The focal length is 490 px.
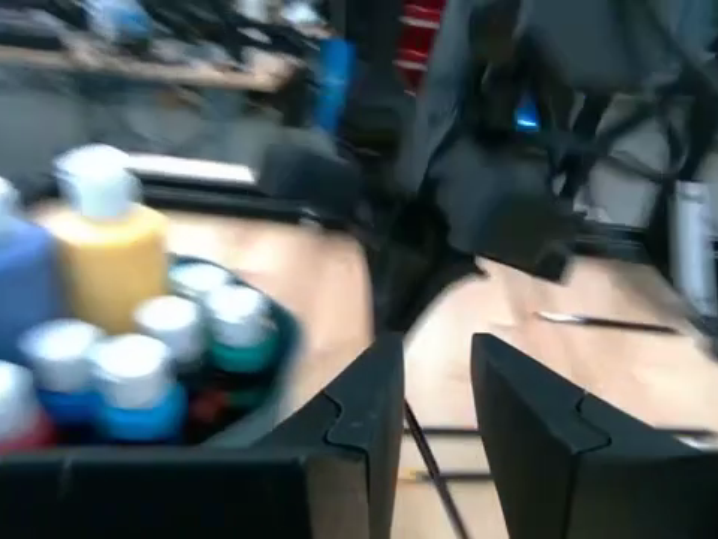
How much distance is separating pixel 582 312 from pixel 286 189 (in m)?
0.367

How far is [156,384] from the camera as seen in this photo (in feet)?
0.743

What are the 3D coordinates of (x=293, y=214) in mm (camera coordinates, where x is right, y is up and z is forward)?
(-77, 65, 591)

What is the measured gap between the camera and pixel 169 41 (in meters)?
1.976

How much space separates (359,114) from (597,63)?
352 mm

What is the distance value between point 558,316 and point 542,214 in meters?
0.287

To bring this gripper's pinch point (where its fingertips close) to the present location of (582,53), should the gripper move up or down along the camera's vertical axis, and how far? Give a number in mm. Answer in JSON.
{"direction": "up", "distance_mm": 100}

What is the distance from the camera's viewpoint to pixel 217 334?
26.3 centimetres

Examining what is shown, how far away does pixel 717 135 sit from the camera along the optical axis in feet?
1.587

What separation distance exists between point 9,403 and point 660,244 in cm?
62.2

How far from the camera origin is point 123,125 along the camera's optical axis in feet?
9.071

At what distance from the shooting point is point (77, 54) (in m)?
1.787

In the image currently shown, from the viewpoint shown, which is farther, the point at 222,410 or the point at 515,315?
the point at 515,315

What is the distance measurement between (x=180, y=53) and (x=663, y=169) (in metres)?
1.886

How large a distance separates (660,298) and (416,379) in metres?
0.320

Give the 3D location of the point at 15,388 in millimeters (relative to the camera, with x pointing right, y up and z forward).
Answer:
(-138, -48, 204)

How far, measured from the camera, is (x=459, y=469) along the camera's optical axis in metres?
0.299

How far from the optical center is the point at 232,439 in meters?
0.255

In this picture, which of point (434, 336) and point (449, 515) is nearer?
point (449, 515)

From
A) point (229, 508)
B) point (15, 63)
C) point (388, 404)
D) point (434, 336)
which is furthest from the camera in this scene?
point (15, 63)

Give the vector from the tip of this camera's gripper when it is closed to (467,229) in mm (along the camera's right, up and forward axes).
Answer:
(32, 38, 113)

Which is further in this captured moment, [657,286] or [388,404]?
[657,286]

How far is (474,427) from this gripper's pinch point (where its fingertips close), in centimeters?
24.7

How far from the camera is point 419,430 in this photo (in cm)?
32.4

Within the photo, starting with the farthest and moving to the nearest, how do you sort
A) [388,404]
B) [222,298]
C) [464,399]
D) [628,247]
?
[628,247]
[464,399]
[222,298]
[388,404]

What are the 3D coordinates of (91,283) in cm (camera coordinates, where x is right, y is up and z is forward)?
(-13.2, -0.7, 24.9)

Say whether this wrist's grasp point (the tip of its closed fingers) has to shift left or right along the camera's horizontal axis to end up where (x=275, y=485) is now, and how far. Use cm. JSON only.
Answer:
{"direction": "left", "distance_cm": 2.5}
